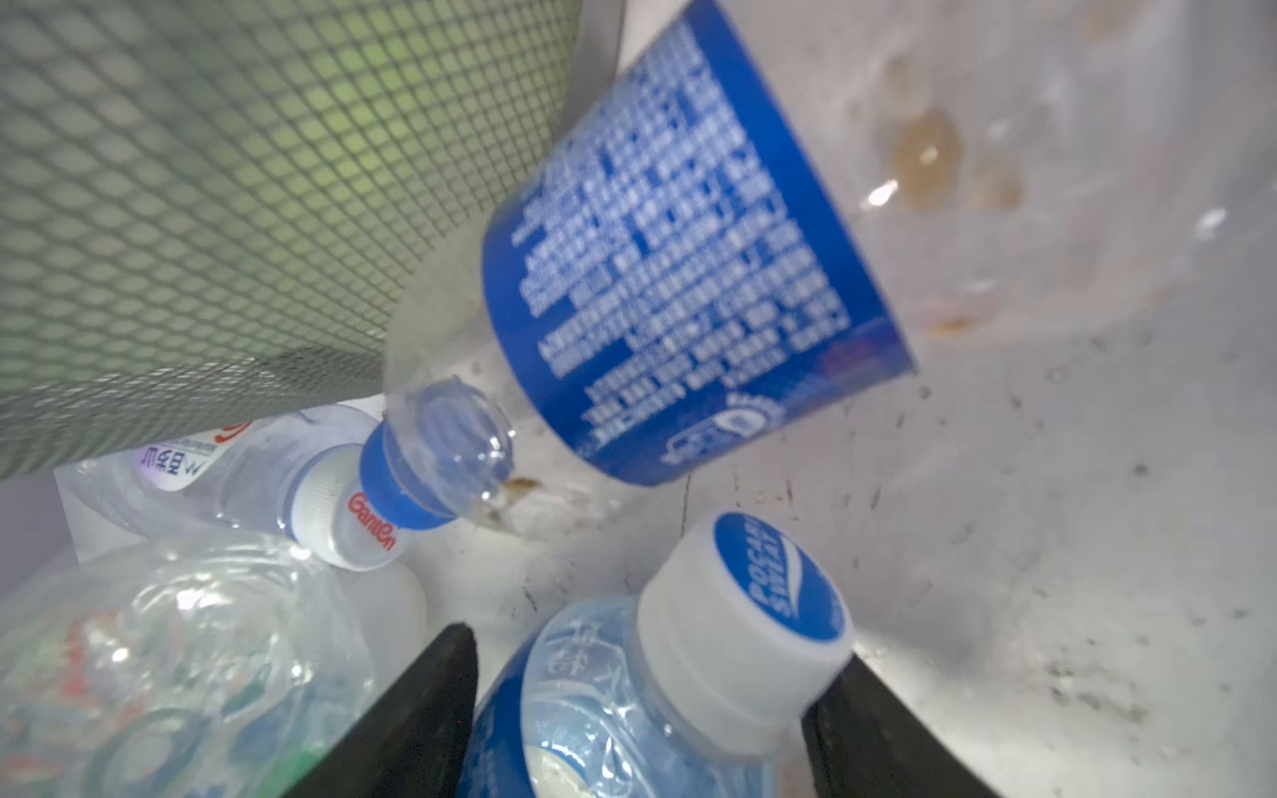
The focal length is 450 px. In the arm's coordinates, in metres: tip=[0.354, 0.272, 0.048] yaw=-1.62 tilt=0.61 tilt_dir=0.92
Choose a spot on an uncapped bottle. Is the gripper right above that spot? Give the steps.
Uncapped bottle: pixel (657, 276)
Spot straight below the gripper: (625, 642)
Gap right in the image ≈ 0.021 m
Gap up in the image ≈ 0.067 m
Image right, in the arm's axes = (cos(yaw), sin(yaw)) = (cos(-1.62), sin(-1.62)) = (-0.049, -0.999)
Image up, in the arm's axes = (-sin(yaw), cos(yaw)) = (0.999, -0.049)
Move = gap right × image right + gap up × image up = 0.021 × (-0.049, -0.999) + 0.067 × (0.999, -0.049) = (0.066, -0.024) m
Goal = tip + move = (0.354, 0.272) + (0.066, -0.024) = (0.420, 0.248) m
Distance to move = √(0.066² + (-0.024)²) = 0.070 m
Lined up (within 0.02 m)? 0.070 ≥ 0.02, so no
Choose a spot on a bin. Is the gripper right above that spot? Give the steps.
Bin: pixel (207, 173)
Spot straight below the gripper: (625, 642)
Gap right in the image ≈ -0.033 m
Gap up in the image ≈ 0.080 m
Image right, in the arm's axes = (cos(yaw), sin(yaw)) = (cos(-1.62), sin(-1.62)) = (-0.049, -0.999)
Image up, in the arm's axes = (-sin(yaw), cos(yaw)) = (0.999, -0.049)
Move = gap right × image right + gap up × image up = -0.033 × (-0.049, -0.999) + 0.080 × (0.999, -0.049) = (0.082, 0.029) m
Goal = tip + move = (0.354, 0.272) + (0.082, 0.029) = (0.436, 0.301) m
Distance to move = √(0.082² + 0.029²) = 0.087 m
Lined up (within 0.02 m)? 0.087 ≥ 0.02, so no
